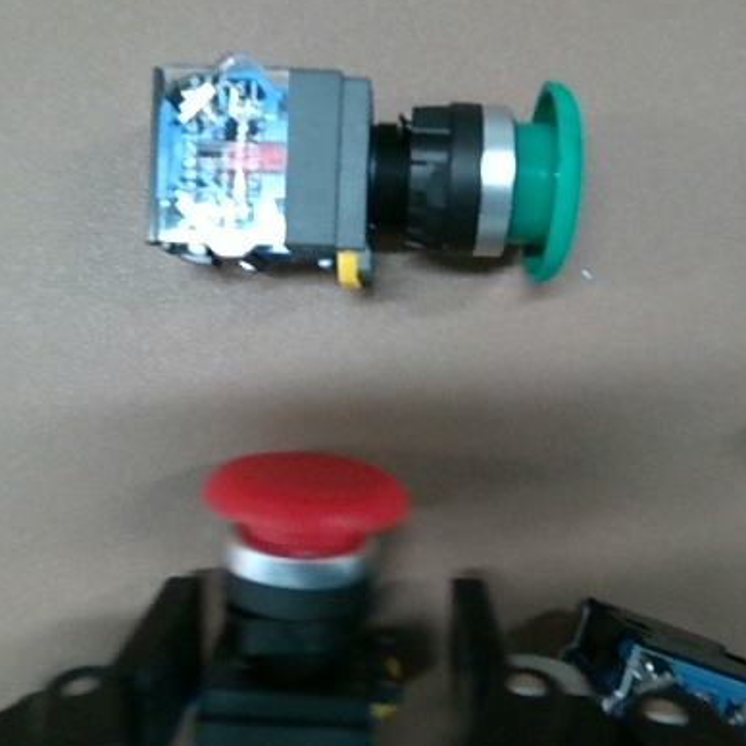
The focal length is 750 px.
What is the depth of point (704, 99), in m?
0.167
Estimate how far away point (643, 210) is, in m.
0.166
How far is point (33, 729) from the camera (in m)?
0.105
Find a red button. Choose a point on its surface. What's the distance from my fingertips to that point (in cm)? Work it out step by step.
Where the fingertips would meet: pixel (324, 617), depth ≈ 16.4 cm
Red button: pixel (298, 504), depth ≈ 13.8 cm
Ahead = object depth − fingertip depth = 13.8 − 16.4 = -2.6 cm
Right of the fingertips ≈ -0.3 cm
Down from the fingertips ≈ -3.1 cm
Straight-line distance = √(ahead² + right² + down²) = √((-2.6)² + (-0.3)² + (-3.1)²) = 4.1 cm
